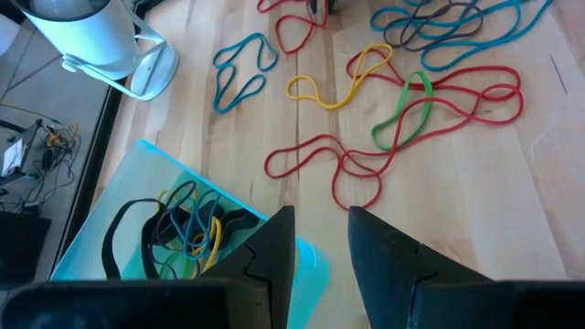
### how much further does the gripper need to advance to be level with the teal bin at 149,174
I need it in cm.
22.6 cm

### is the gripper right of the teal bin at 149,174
yes

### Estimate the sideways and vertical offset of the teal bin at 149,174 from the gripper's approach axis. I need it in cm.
18.2 cm to the left, 7.1 cm down

